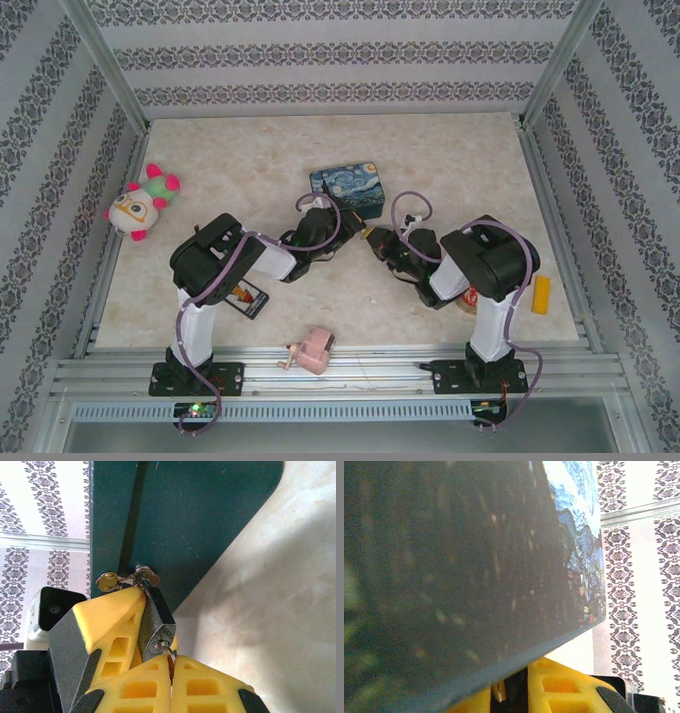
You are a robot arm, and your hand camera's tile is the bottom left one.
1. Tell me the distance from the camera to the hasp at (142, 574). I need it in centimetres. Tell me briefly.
12.3 centimeters or so.
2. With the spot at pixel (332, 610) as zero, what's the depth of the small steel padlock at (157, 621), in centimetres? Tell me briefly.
Around 3.8 centimeters deeper.
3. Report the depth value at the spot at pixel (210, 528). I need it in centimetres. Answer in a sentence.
I'd say 10.4 centimeters.
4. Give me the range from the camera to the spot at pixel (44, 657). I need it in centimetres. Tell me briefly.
Maybe 13.4 centimeters.
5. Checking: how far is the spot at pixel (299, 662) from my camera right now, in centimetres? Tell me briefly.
Around 7.6 centimeters.
